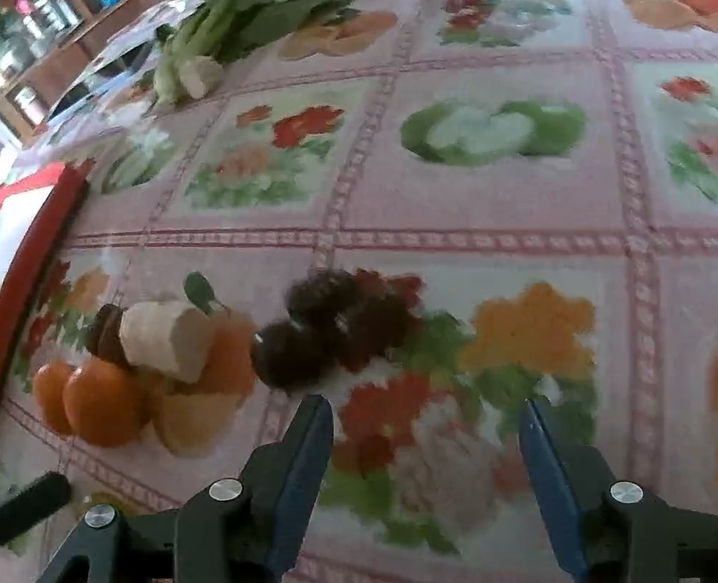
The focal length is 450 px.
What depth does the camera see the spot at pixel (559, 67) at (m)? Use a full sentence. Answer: From where the picture was taken, the spot at pixel (559, 67) is about 0.189 meters away.
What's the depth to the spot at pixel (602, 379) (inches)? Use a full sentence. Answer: The distance from the camera to the spot at pixel (602, 379) is 4.5 inches.
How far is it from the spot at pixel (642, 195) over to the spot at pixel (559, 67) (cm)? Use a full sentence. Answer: From the spot at pixel (642, 195) to the spot at pixel (559, 67) it is 9.5 centimeters.
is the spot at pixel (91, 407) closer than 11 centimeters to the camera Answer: nope
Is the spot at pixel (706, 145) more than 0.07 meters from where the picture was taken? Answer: yep
